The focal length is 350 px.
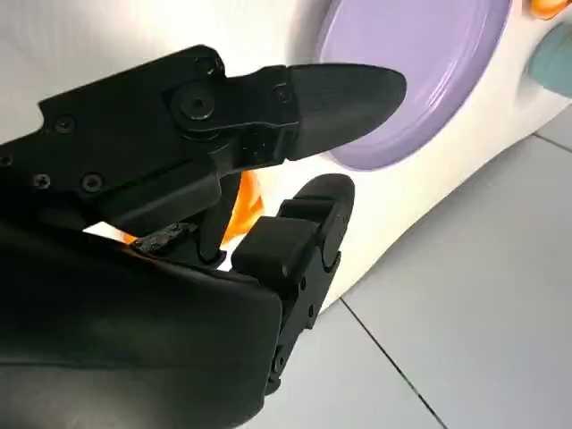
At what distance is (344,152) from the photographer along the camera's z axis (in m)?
0.28

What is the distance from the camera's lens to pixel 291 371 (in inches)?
20.65

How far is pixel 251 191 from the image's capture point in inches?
10.24
